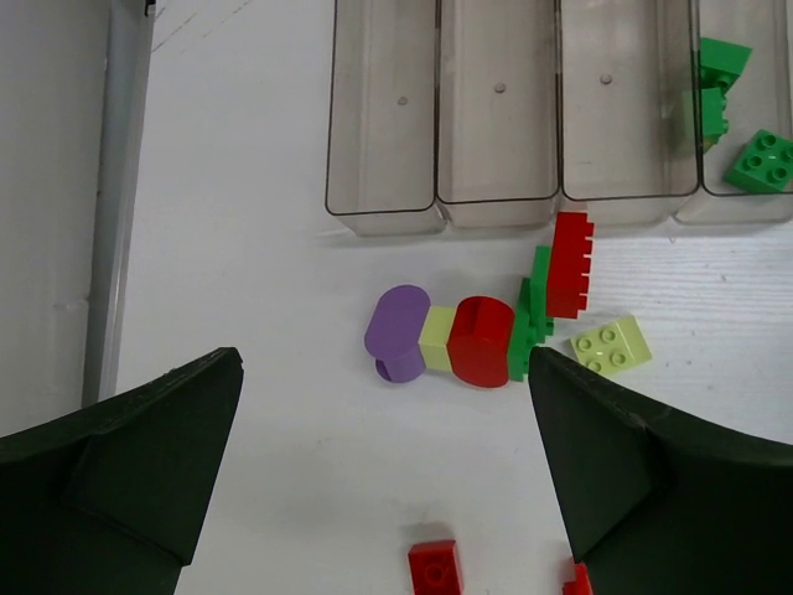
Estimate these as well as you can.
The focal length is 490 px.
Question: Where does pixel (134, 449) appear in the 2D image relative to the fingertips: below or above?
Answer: below

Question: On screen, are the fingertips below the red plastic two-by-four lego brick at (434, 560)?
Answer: no

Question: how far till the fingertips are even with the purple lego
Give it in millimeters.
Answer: 108mm

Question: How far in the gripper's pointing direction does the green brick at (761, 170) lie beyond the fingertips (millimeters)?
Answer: 180mm

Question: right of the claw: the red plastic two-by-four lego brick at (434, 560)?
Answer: yes

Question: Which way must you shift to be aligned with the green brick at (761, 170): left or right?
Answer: right

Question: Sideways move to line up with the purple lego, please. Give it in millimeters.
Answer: 1mm to the right

